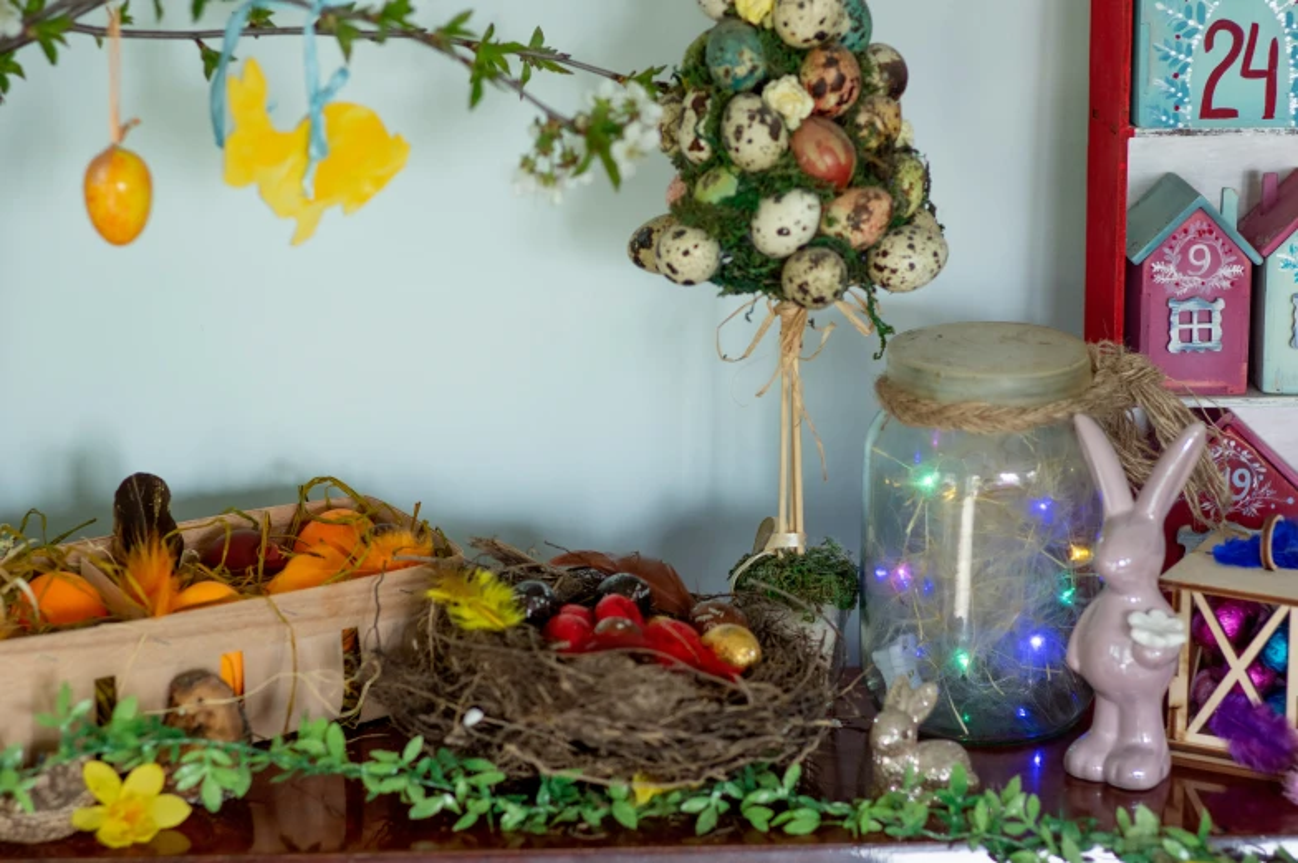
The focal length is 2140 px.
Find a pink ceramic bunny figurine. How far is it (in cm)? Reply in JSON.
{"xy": [1128, 618], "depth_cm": 98.3}
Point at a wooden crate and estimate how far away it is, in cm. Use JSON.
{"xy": [1196, 598], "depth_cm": 103.0}
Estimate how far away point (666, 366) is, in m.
1.226
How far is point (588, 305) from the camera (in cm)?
121.7
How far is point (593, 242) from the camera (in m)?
1.208
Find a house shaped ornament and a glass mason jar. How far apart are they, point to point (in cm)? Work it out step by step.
House shaped ornament: at (1189, 287), depth ≈ 109.6 cm
Glass mason jar: at (980, 532), depth ≈ 106.5 cm
Gap across the image ≈ 16.7 cm
Depth gap = 109.6 − 106.5 = 3.1 cm
Straight-line distance = √(gap across the image² + depth gap²) = √(16.7² + 3.1²) = 17.0 cm
